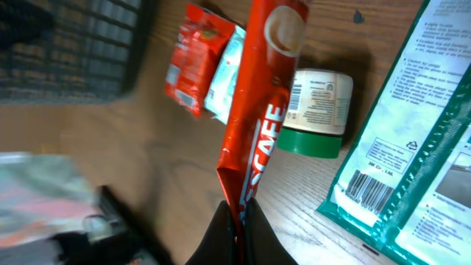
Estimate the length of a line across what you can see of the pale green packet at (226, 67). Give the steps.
True size ≈ 13.2 cm
Edge pixels: (215, 114), (237, 26)
Size in the image = sqrt((237 - 215)^2 + (114 - 26)^2) = 91 px
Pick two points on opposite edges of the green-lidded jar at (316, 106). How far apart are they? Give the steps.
True size ≈ 8.0 cm
Edge pixels: (306, 155), (325, 71)
Size in the image = sqrt((325 - 306)^2 + (155 - 71)^2) = 86 px
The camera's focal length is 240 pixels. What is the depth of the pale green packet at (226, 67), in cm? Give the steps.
Distance = focal length * true size / size in the image = 240 * 13.2 / 91 = 34.8 cm
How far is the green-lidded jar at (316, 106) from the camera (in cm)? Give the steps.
Distance = focal length * true size / size in the image = 240 * 8.0 / 86 = 22.3 cm
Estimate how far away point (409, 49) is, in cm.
22.3
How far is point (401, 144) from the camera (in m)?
0.222
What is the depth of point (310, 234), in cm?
28.6
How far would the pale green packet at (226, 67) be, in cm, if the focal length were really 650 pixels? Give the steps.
Distance = focal length * true size / size in the image = 650 * 13.2 / 91 = 94.3 cm
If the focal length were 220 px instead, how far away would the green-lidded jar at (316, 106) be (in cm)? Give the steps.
Distance = focal length * true size / size in the image = 220 * 8.0 / 86 = 20.5 cm
